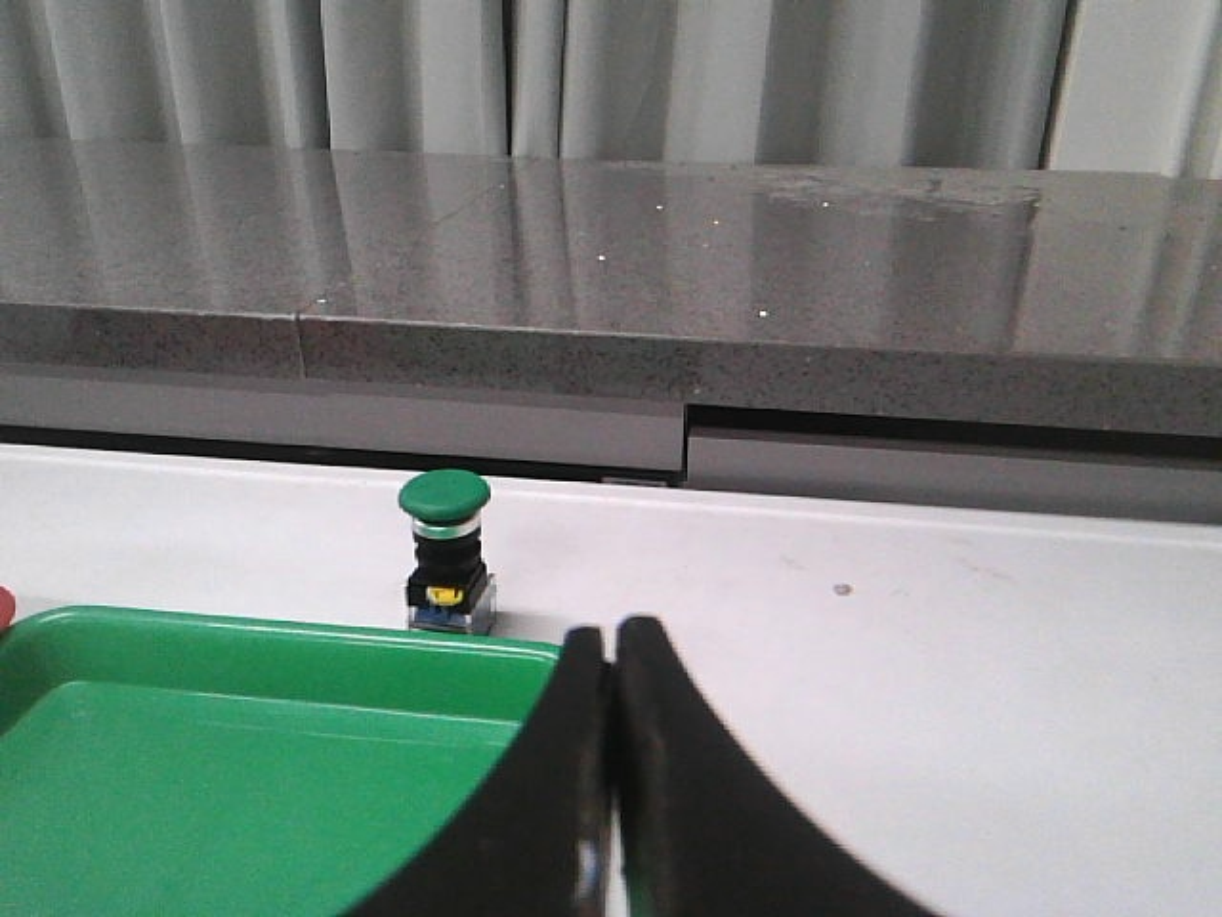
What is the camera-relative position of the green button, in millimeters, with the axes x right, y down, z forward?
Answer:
(-66, 25, 392)
